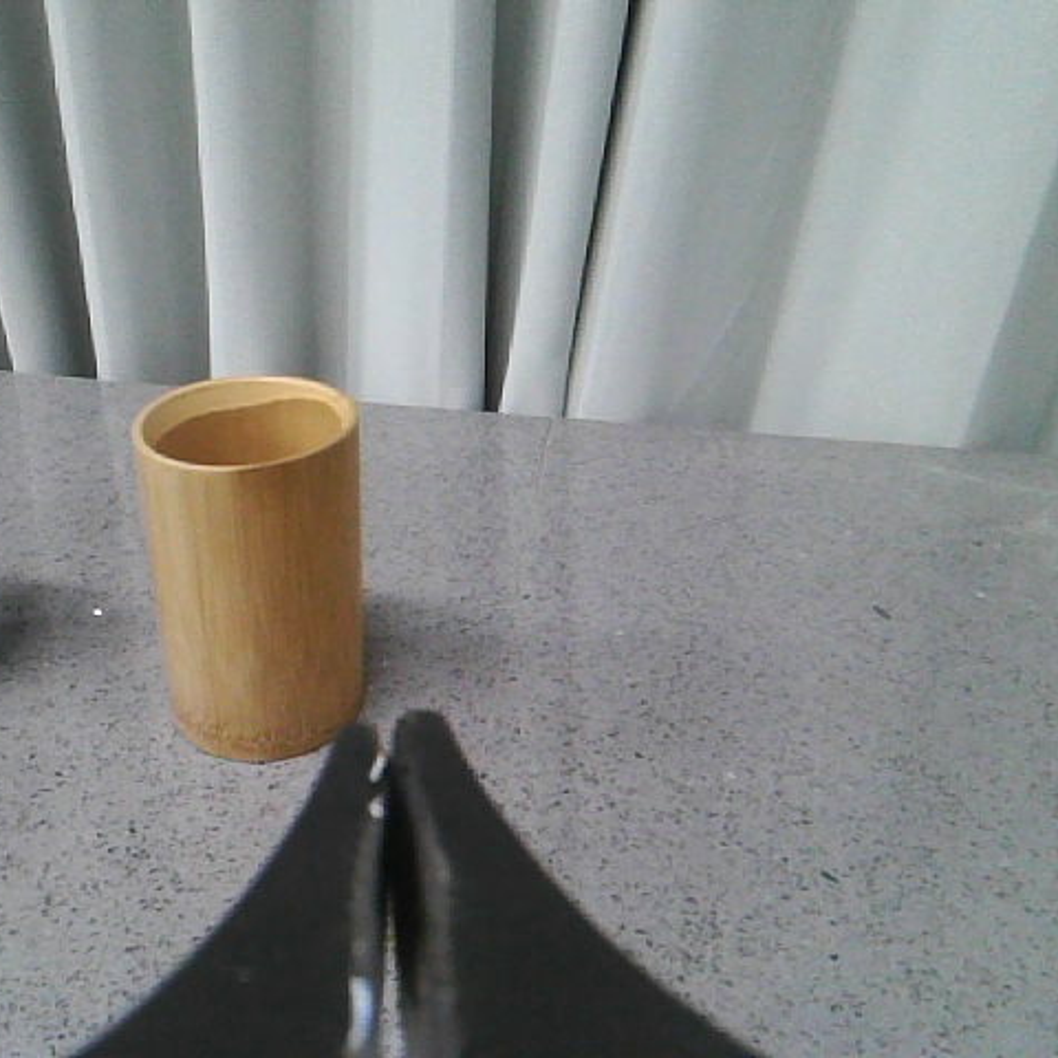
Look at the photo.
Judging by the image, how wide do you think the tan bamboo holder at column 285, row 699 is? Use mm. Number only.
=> 74
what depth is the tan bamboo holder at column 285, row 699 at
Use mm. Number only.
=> 404
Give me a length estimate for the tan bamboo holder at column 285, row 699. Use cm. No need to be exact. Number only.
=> 15
